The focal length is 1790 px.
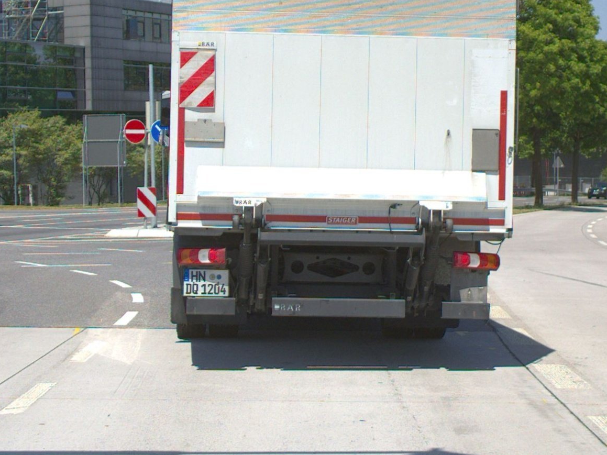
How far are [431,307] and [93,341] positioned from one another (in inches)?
144

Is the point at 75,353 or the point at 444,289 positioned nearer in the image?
the point at 444,289

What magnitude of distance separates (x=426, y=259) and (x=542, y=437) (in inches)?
183

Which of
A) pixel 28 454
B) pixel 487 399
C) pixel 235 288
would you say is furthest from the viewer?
pixel 235 288

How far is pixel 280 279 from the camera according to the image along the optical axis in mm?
15164

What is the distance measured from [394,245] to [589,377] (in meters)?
1.88

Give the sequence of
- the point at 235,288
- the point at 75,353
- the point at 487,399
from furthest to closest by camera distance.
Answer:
the point at 75,353 > the point at 235,288 > the point at 487,399

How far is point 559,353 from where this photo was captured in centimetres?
1504

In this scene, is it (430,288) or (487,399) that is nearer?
(487,399)

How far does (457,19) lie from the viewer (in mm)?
12730

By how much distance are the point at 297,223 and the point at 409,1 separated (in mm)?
1756

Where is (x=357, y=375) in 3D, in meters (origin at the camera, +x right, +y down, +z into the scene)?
(0.40, 1.09, 13.28)

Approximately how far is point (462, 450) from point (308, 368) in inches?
153

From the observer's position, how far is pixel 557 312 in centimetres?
1953

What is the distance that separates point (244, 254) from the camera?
1506cm

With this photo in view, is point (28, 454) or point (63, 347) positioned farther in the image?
point (63, 347)

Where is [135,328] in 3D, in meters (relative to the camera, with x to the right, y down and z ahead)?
(-1.56, 0.93, 16.71)

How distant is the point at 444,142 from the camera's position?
12732 millimetres

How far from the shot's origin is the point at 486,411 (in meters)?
11.3

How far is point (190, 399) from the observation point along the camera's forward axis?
1173cm

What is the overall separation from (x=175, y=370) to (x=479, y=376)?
2257 mm

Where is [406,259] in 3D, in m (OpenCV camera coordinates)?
(0.76, 0.24, 13.33)

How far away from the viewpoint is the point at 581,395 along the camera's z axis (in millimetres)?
12301
